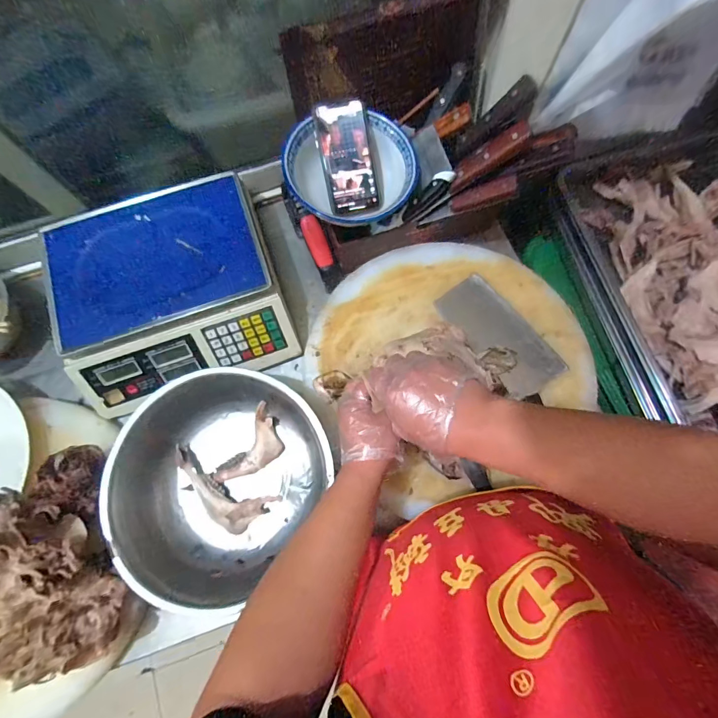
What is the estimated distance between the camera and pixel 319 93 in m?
0.523

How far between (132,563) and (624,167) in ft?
3.208

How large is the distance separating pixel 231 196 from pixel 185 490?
45.6 cm

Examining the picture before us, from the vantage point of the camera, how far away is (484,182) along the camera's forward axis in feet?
1.739

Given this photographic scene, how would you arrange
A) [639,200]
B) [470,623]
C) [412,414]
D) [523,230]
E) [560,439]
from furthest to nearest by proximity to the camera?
[523,230]
[639,200]
[412,414]
[560,439]
[470,623]

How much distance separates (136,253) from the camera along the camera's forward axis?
566 mm

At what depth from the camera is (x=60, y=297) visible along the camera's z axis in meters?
0.539

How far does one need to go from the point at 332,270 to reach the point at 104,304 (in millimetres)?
348

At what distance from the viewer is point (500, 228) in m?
0.657

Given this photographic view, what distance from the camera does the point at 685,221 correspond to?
62.1 centimetres

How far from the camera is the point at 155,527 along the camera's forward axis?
1.703 ft

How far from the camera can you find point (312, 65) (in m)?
0.492

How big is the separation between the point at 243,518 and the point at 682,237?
2.733 ft

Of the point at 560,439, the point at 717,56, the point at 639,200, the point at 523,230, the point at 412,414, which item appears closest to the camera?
the point at 560,439

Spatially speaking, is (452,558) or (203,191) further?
(203,191)

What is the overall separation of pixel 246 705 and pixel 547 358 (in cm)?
55.1

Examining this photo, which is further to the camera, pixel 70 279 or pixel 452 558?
pixel 70 279

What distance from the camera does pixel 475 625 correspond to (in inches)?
9.68

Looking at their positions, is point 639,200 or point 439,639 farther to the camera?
point 639,200

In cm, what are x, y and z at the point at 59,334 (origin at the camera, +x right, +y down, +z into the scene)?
(-43.0, -3.5, 53.1)

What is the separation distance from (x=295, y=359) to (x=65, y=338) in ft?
1.075

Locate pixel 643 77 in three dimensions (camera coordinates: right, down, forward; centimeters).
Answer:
(37.6, -37.2, 48.8)

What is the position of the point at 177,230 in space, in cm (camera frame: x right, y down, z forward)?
(-28.1, -20.0, 57.3)
